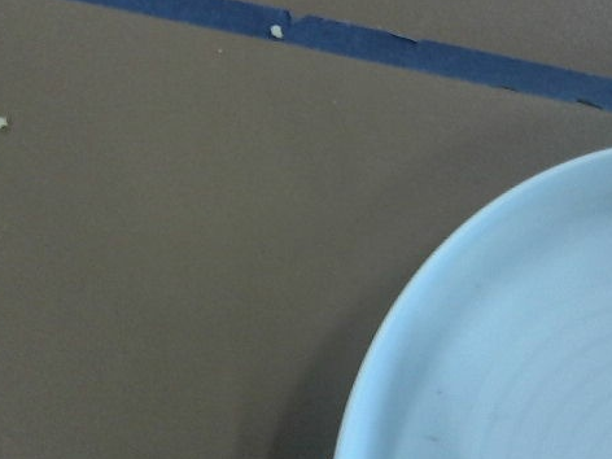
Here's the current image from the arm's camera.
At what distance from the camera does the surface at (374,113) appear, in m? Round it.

That's 0.17 m.

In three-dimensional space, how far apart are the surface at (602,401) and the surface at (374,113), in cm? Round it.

Best guess: 10 cm.

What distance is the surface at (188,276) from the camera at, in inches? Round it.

6 in from the camera.

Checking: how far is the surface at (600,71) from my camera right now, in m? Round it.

It's 0.17 m away.

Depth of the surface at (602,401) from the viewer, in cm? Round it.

Close to 16 cm.

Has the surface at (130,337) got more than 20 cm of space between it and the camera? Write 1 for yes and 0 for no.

0

